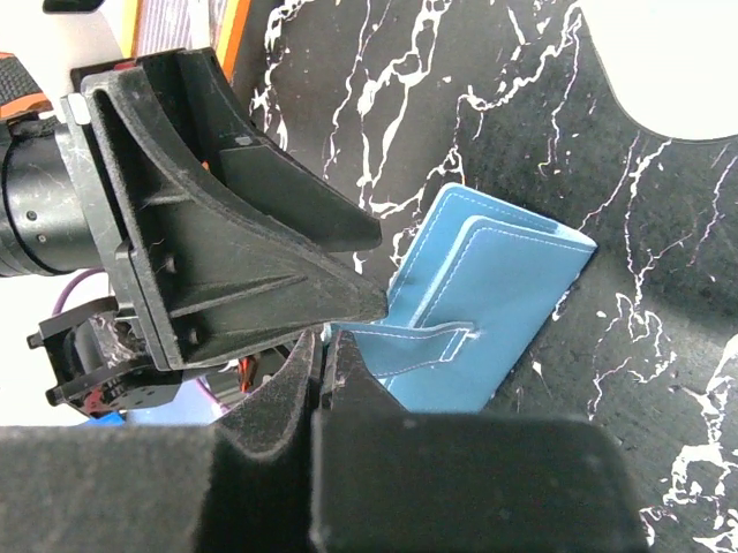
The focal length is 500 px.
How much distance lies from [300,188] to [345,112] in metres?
0.10

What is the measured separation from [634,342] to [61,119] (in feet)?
0.75

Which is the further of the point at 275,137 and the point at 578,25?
the point at 275,137

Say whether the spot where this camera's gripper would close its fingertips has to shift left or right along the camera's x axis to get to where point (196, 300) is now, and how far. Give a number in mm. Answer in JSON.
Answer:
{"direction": "left", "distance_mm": 47}

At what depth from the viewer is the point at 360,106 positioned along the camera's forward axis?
0.991 ft

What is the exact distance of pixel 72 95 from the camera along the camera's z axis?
5.80 inches

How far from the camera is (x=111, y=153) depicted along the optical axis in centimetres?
14.5

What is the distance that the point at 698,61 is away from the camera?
0.588 ft

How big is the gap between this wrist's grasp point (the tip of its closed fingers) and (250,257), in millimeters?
46

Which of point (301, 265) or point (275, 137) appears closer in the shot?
point (301, 265)

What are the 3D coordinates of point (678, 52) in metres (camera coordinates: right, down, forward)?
(0.112, -0.081, 0.183)

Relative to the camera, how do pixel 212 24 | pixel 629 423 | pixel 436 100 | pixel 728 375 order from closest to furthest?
pixel 728 375 < pixel 629 423 < pixel 436 100 < pixel 212 24

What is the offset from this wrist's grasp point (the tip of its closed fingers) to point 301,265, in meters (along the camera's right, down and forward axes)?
(-0.012, -0.023, 0.029)

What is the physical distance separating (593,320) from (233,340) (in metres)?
0.16

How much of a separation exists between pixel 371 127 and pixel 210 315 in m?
0.17

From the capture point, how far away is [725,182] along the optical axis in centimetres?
18.2

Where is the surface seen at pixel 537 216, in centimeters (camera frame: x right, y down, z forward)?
(7.4, -2.6, 22.1)

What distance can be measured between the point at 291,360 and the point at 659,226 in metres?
0.16

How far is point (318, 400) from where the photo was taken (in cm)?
9.0

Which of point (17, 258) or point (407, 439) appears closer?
point (407, 439)

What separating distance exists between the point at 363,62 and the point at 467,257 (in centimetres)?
17.0

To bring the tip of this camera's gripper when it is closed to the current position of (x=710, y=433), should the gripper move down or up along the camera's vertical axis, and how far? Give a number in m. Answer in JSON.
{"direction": "down", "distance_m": 0.043}

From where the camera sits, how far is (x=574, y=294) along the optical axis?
0.750 ft

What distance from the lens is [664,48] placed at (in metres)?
0.19

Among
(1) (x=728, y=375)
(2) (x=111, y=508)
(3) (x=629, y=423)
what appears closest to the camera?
(2) (x=111, y=508)

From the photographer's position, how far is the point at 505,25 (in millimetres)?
230

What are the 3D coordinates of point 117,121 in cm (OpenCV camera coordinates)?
(-7.4, -4.6, 14.5)
